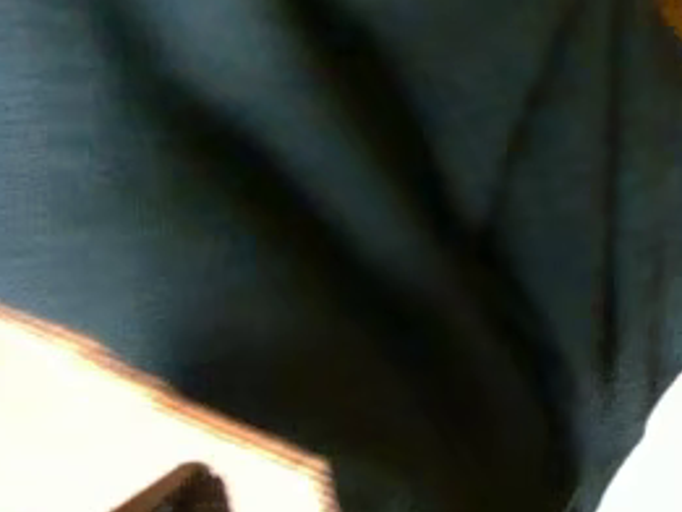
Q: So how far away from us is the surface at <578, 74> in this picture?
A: The depth is 9.6 centimeters.
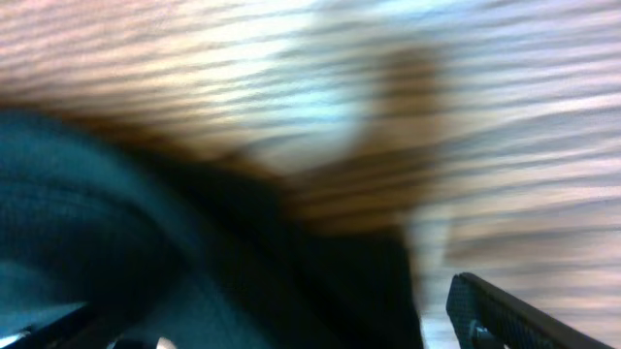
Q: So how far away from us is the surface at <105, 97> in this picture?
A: The depth is 11.7 centimeters.
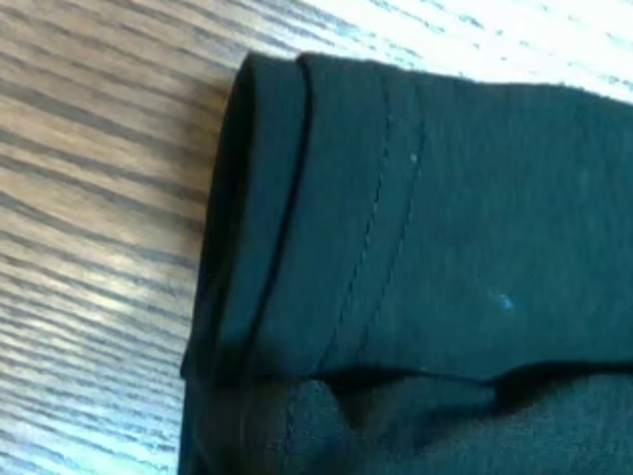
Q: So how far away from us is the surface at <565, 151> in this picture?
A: The depth is 13.8 centimeters.
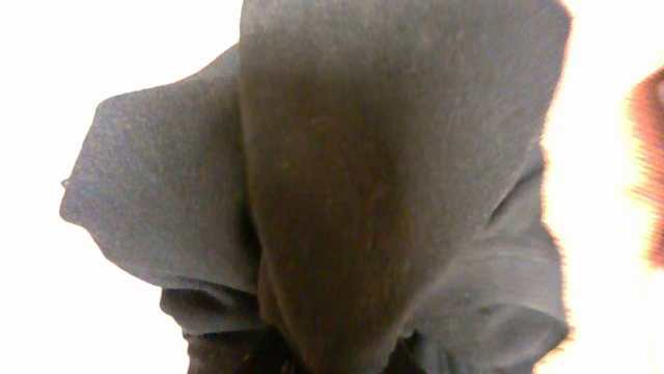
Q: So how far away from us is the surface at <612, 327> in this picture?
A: The depth is 23.8 centimeters.
